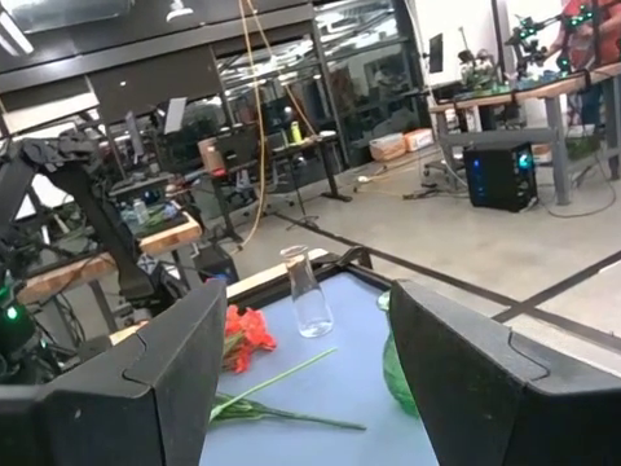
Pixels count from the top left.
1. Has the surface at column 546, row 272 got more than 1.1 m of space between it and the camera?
yes
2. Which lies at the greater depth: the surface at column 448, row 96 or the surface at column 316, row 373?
surface at column 448, row 96
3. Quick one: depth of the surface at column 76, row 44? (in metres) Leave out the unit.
4.08
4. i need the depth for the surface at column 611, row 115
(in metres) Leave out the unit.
3.19
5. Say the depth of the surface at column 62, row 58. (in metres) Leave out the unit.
4.06
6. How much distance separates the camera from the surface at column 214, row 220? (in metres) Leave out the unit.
4.77
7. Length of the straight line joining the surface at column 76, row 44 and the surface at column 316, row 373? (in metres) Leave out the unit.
4.74
